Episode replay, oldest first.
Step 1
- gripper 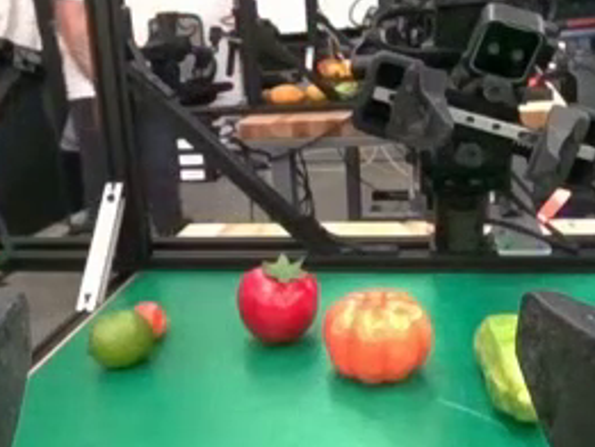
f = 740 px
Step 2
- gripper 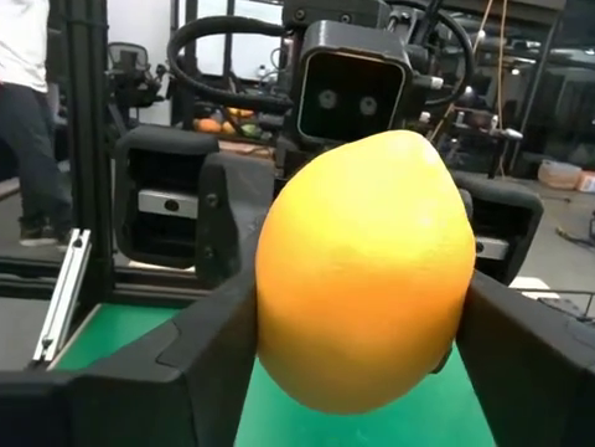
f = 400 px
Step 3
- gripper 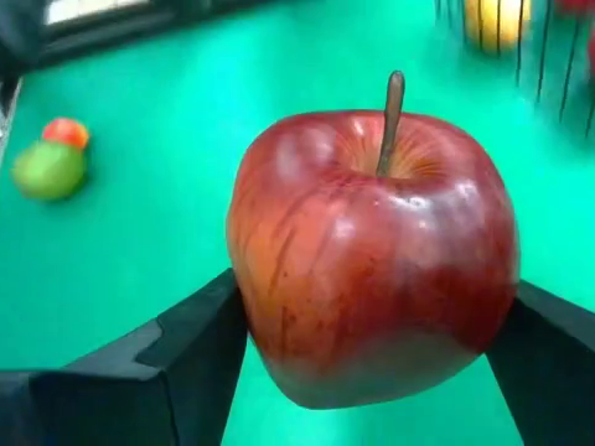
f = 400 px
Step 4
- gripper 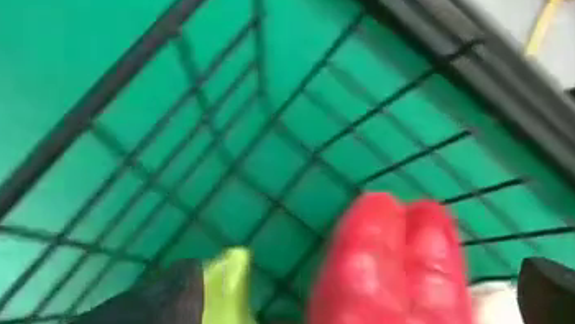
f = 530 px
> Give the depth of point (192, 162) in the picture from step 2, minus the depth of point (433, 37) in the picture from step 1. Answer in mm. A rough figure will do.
-453
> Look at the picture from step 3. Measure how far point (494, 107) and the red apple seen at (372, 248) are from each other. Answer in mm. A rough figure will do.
333
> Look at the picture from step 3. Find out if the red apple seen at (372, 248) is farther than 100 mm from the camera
No
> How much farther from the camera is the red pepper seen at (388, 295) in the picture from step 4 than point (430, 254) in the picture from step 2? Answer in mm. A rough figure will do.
112
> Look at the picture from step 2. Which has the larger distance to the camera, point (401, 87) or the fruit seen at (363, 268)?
point (401, 87)
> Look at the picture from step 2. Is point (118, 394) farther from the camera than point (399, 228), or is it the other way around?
point (399, 228)
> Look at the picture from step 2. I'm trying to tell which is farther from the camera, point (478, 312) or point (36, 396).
point (478, 312)
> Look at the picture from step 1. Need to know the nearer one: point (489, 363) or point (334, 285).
point (489, 363)
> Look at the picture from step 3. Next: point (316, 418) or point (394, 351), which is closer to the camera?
point (394, 351)
